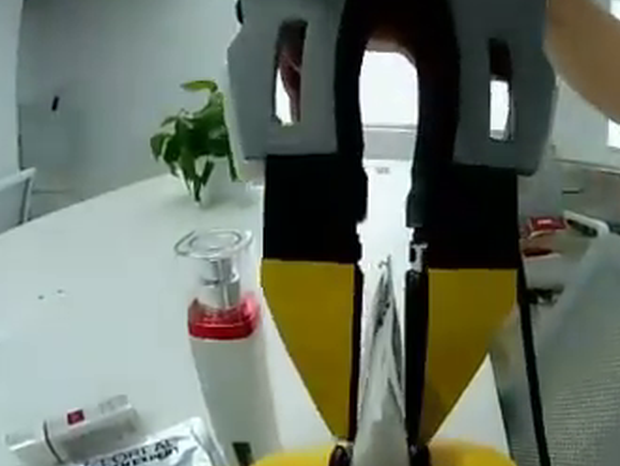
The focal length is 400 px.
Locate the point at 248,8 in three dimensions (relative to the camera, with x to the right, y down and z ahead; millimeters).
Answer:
(-17, -54, 85)

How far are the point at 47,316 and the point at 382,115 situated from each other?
225.6 centimetres

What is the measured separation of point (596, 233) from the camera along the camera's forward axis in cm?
148.7

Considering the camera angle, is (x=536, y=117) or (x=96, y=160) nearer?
(x=536, y=117)

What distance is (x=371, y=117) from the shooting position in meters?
2.40

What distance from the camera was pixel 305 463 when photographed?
0.289 ft

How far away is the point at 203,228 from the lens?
82.9 cm

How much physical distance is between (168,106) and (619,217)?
9.831 ft

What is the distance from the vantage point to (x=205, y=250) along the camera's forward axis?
0.634 ft

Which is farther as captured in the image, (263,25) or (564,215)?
(564,215)

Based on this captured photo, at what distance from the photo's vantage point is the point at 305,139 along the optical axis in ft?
0.28

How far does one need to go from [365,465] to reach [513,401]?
26.9 cm

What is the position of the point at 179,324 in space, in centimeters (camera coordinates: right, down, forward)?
(-15.7, 10.4, 44.5)

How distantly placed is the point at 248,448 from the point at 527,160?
0.734 feet

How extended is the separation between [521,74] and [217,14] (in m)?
2.83

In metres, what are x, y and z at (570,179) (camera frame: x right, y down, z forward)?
(1.374, -0.311, 1.787)

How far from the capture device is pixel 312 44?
0.08 m

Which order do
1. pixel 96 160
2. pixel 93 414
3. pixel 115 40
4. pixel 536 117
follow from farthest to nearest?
pixel 96 160
pixel 115 40
pixel 93 414
pixel 536 117

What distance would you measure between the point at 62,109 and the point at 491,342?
11.862ft

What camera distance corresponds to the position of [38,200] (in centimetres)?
303.7

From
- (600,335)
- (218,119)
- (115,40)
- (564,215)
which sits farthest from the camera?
(115,40)

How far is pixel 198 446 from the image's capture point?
25.9 cm
